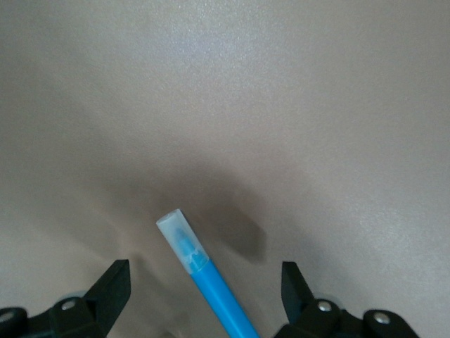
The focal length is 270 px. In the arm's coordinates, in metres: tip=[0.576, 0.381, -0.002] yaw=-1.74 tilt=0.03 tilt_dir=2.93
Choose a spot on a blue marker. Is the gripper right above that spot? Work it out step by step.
Blue marker: pixel (206, 280)
Where the gripper would land: (208, 269)
Error right in the image ≈ -0.001 m
Error up in the image ≈ -0.004 m
Image right, in the arm's axes = (cos(yaw), sin(yaw)) = (cos(-1.74), sin(-1.74)) = (-0.168, -0.986)
Image up, in the arm's axes = (-sin(yaw), cos(yaw)) = (0.986, -0.168)
Move = error right × image right + error up × image up = -0.001 × (-0.168, -0.986) + (-0.004) × (0.986, -0.168) = (-0.004, 0.002) m
Target = tip + move = (0.576, 0.381) + (-0.004, 0.002) = (0.572, 0.383) m
Distance to move = √((-0.004)² + 0.002²) = 0.004 m
Lined up (within 0.02 m)? 0.004 < 0.02, so yes
